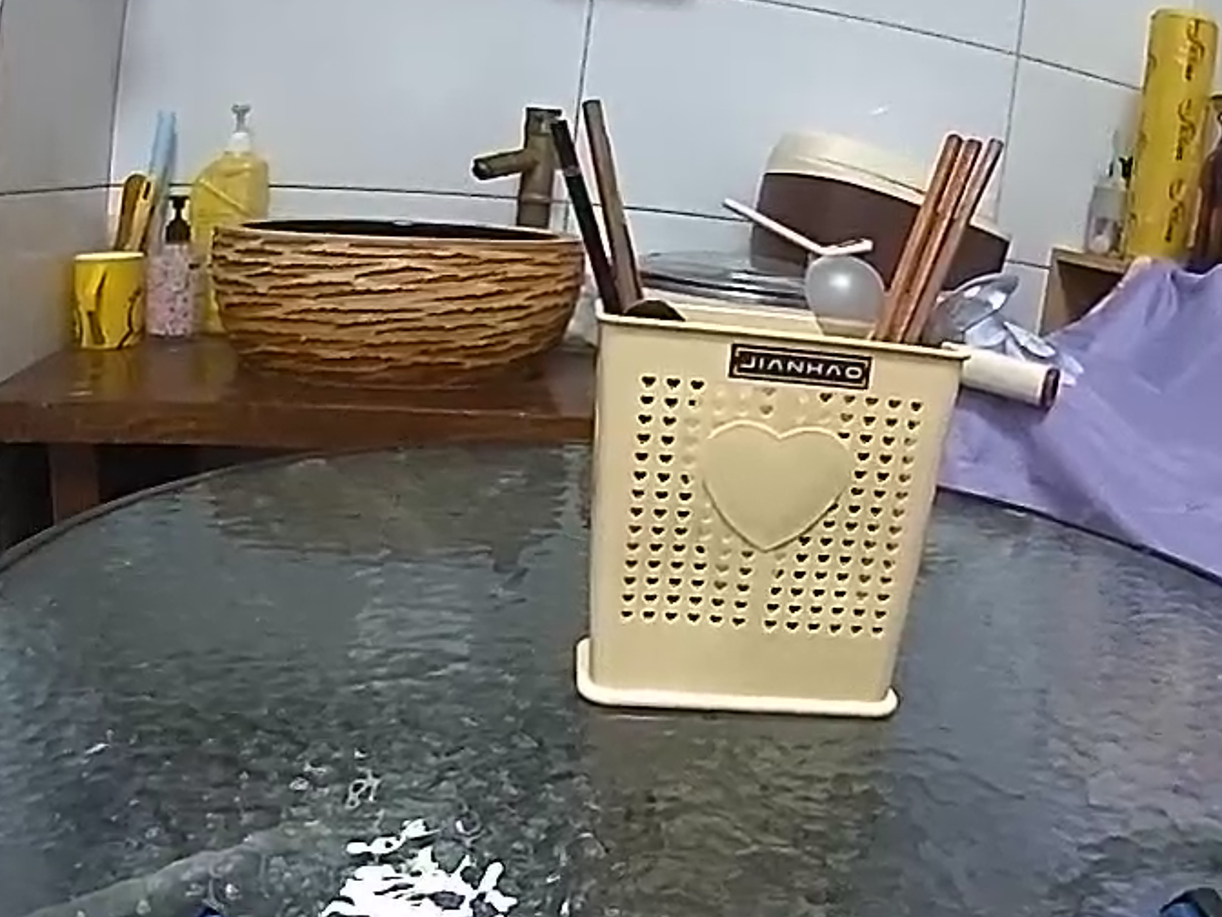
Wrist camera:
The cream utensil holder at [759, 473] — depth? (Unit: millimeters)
423 mm
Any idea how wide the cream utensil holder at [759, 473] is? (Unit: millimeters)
132 mm
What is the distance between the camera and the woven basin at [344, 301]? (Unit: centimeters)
92.9 cm
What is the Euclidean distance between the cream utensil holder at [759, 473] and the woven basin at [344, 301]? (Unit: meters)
0.643 m
